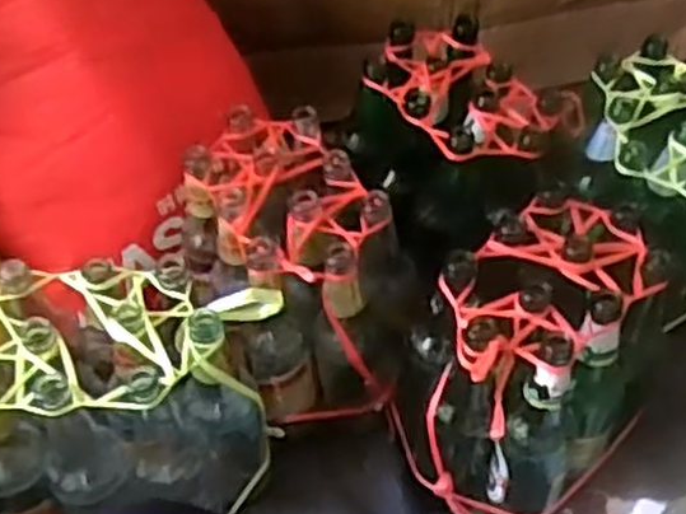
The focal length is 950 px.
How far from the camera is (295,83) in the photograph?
121.9cm

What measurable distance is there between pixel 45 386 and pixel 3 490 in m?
0.137

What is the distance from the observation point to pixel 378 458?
96.0 centimetres

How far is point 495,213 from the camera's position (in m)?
0.988

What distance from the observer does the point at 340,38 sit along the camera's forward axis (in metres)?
1.196

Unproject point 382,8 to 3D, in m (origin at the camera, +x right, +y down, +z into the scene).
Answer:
(0.049, -0.305, 1.159)

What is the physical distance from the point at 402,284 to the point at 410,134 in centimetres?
16.8

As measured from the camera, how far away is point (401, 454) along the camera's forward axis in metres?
0.950

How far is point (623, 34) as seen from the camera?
1.223 meters

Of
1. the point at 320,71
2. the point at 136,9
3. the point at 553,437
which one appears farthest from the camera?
the point at 320,71

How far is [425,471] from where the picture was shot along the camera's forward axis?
2.948ft

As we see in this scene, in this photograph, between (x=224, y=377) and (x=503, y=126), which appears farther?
(x=503, y=126)

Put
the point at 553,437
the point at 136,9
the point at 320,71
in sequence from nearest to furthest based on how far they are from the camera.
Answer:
1. the point at 553,437
2. the point at 136,9
3. the point at 320,71

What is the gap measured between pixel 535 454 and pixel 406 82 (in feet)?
1.323

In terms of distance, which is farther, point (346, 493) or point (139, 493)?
point (346, 493)

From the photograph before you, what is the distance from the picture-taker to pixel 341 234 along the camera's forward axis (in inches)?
33.53

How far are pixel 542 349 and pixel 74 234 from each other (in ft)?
1.528

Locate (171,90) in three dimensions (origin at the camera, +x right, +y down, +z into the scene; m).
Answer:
(-0.174, -0.168, 0.964)

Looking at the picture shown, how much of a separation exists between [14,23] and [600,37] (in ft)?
2.353

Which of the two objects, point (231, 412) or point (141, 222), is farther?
point (141, 222)

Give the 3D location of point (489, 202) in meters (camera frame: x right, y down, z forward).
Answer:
(0.154, -0.057, 0.991)

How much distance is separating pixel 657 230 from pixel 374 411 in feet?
1.146

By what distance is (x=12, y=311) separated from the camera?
2.737 ft
